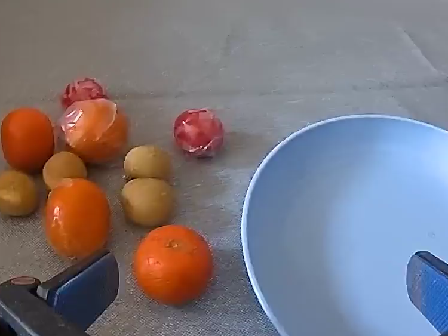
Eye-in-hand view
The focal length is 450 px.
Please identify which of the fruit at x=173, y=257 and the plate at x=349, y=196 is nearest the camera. The fruit.
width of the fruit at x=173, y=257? 0.04 m.
